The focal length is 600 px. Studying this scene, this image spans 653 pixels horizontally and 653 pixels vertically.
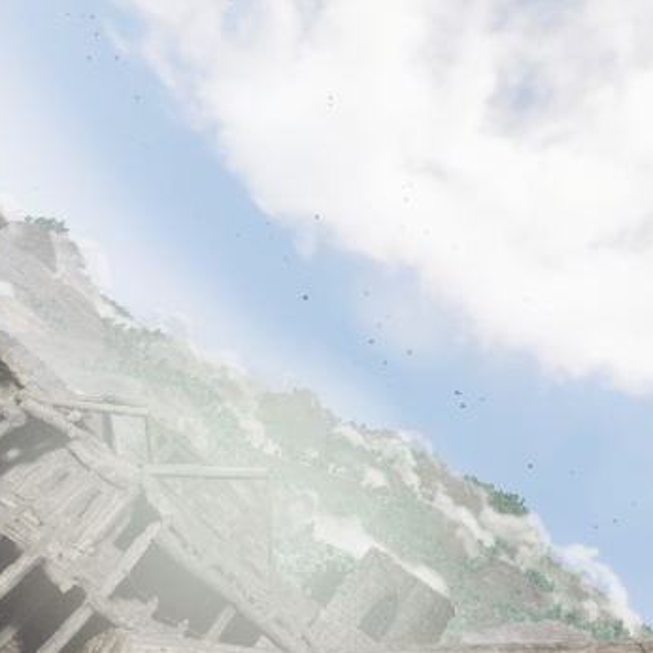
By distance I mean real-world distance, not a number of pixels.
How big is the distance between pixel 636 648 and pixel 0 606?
59.0ft

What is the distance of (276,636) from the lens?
69.4 ft

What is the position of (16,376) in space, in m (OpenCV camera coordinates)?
(-7.70, 1.36, 15.77)

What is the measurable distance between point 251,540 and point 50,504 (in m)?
7.17

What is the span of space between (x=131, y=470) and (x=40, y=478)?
4.17m

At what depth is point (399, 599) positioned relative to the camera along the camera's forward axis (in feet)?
110

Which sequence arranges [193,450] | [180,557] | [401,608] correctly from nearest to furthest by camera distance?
[180,557]
[401,608]
[193,450]

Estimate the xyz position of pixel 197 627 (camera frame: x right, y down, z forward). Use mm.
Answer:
(-4545, 10910, 21452)

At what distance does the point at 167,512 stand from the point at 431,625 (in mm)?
21218

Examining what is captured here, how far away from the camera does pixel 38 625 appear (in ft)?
56.6

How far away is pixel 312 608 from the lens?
36.0 m

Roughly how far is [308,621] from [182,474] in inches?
801

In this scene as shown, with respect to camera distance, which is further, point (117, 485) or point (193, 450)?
point (193, 450)

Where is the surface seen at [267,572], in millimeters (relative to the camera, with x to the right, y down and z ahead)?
(-2260, 9893, 23642)

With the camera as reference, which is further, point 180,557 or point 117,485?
point 117,485

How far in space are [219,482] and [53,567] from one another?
678cm

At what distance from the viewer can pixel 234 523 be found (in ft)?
72.9

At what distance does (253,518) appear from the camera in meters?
22.8

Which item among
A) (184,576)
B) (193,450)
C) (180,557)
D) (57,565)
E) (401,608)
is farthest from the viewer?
(193,450)

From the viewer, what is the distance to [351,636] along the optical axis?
33.0m

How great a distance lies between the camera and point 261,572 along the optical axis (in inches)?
923

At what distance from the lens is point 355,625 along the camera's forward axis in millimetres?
33372

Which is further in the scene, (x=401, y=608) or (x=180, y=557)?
(x=401, y=608)
